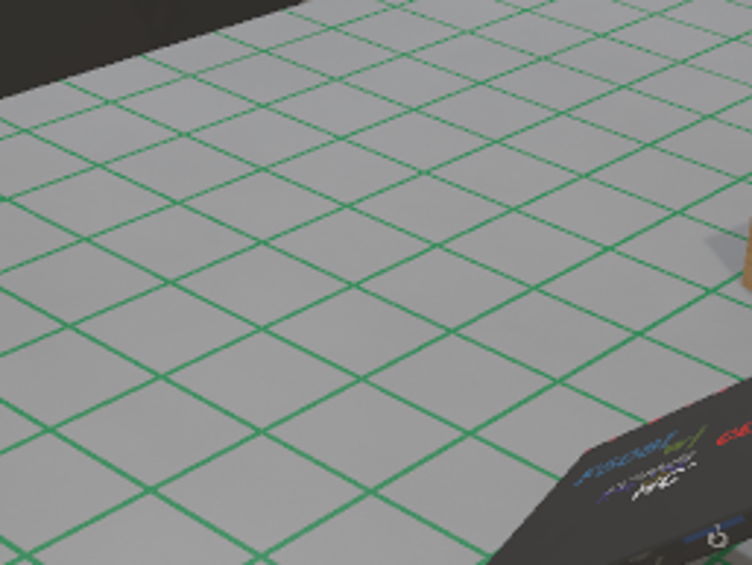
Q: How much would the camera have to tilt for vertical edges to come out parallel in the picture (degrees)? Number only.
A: 28
